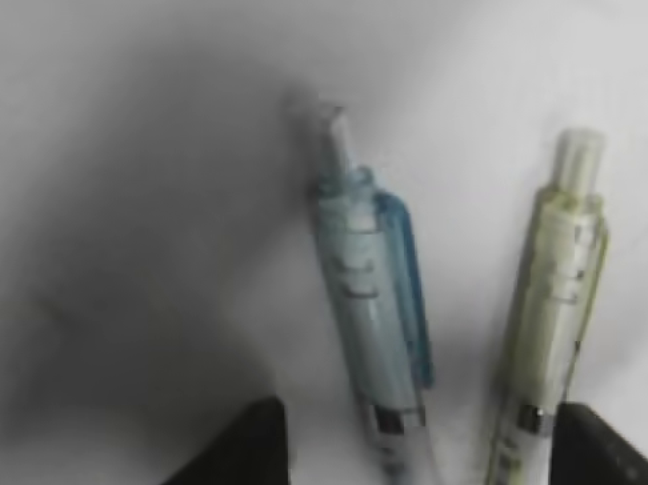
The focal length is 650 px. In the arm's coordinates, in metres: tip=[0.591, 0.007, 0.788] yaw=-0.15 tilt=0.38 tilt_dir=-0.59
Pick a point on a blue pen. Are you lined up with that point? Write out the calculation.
Blue pen: pixel (376, 380)
Going straight down, the gripper lands at: (413, 438)
Error right in the picture ≈ -0.006 m
Error up in the picture ≈ 0.014 m
Picture right, in the arm's axes = (cos(yaw), sin(yaw)) = (cos(-0.15), sin(-0.15)) = (0.989, -0.149)
Picture up, in the arm's axes = (-sin(yaw), cos(yaw)) = (0.149, 0.989)
Move = error right * picture right + error up * picture up = -0.006 * (0.989, -0.149) + 0.014 * (0.149, 0.989) = (-0.004, 0.015) m
Target = tip + move = (0.591, 0.007) + (-0.004, 0.015) = (0.587, 0.022) m
Distance to move = sqrt((-0.004)^2 + 0.015^2) = 0.016 m
Lined up (within 0.02 m)? 0.016 < 0.02, so yes
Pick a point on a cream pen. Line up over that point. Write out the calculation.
Cream pen: pixel (546, 365)
Going straight down, the gripper lands at: (413, 438)
Error right in the picture ≈ 0.027 m
Error up in the picture ≈ 0.011 m
Picture right, in the arm's axes = (cos(yaw), sin(yaw)) = (cos(-0.15), sin(-0.15)) = (0.989, -0.149)
Picture up, in the arm's axes = (-sin(yaw), cos(yaw)) = (0.149, 0.989)
Move = error right * picture right + error up * picture up = 0.027 * (0.989, -0.149) + 0.011 * (0.149, 0.989) = (0.028, 0.007) m
Target = tip + move = (0.591, 0.007) + (0.028, 0.007) = (0.619, 0.014) m
Distance to move = sqrt(0.028^2 + 0.007^2) = 0.029 m
Lined up already (within 0.02 m)? 0.029 >= 0.02, so no
